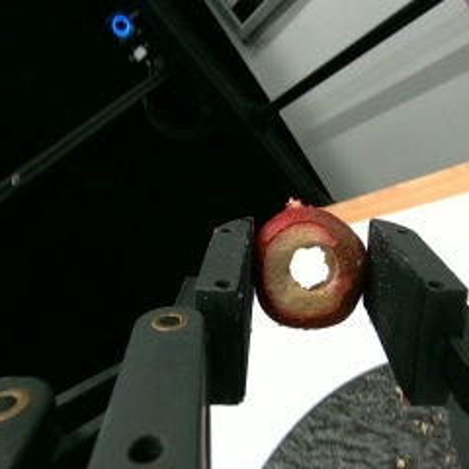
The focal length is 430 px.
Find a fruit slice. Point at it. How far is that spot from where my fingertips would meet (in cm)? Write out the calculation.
Where the fingertips would meet: pixel (309, 258), depth ≈ 11.2 cm
Fruit slice: pixel (303, 307), depth ≈ 10.2 cm
Forward = object depth − fingertip depth = 10.2 − 11.2 = -1.0 cm
Right of the fingertips ≈ -0.2 cm
Down from the fingertips ≈ 1.1 cm
Straight-line distance = √(forward² + right² + down²) = √((-1.0)² + (-0.2)² + 1.1²) = 1.5 cm
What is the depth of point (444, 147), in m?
1.54
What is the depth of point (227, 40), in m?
1.52
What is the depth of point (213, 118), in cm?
155.6
